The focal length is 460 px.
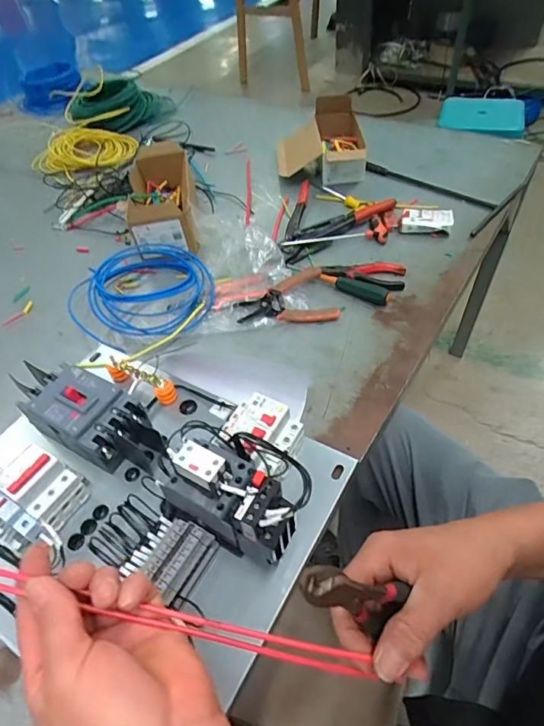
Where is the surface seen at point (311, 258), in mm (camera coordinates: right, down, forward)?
(67, -178, 784)

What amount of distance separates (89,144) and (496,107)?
1665mm

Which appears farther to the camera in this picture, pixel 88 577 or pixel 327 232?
pixel 327 232

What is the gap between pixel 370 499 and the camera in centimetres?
66.4

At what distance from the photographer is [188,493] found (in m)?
0.40

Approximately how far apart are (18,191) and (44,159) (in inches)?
4.56

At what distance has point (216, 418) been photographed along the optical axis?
568 millimetres

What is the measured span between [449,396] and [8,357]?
3.662 ft

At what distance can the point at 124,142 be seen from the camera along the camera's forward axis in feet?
3.64

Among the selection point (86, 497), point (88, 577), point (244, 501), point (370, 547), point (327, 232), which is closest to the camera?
point (88, 577)

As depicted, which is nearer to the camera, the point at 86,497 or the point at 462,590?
the point at 462,590

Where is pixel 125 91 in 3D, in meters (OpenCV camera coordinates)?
(-0.372, -0.689, 1.164)

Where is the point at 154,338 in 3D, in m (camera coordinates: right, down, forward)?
(-0.171, -0.035, 0.668)

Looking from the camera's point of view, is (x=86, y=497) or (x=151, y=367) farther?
(x=151, y=367)

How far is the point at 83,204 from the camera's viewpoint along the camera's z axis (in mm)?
923

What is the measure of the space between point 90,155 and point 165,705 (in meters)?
1.08

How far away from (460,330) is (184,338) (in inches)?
38.32

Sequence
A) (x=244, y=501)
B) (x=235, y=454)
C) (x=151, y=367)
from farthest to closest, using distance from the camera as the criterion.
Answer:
(x=151, y=367)
(x=235, y=454)
(x=244, y=501)

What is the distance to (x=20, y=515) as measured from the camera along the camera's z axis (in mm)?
454

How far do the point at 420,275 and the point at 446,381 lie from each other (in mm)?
729

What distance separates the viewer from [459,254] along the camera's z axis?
767 millimetres

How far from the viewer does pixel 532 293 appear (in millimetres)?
1469

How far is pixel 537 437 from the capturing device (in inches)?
48.06
